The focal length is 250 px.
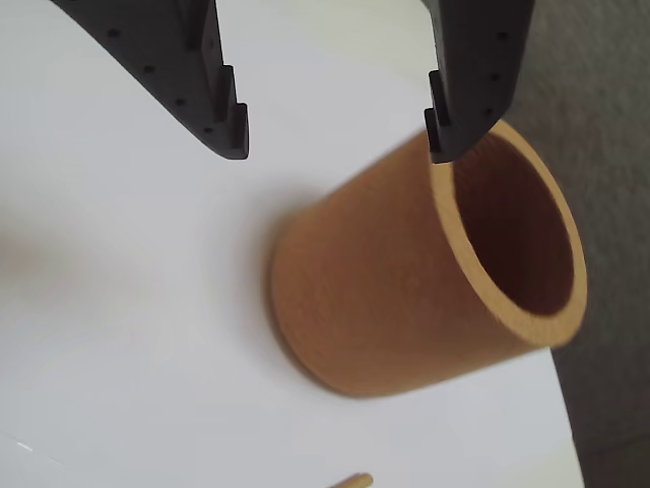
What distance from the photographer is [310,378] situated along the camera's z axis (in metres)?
0.21

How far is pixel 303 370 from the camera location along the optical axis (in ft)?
0.70

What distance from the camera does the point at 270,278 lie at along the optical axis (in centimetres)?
22.4

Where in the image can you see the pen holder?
(405, 295)
